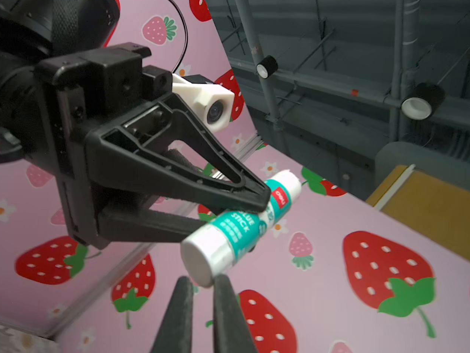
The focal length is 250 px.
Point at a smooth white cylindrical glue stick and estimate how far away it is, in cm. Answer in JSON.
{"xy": [213, 249], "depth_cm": 9.3}
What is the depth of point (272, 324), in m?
0.58
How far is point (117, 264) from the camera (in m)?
0.85
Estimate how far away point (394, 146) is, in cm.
194.7
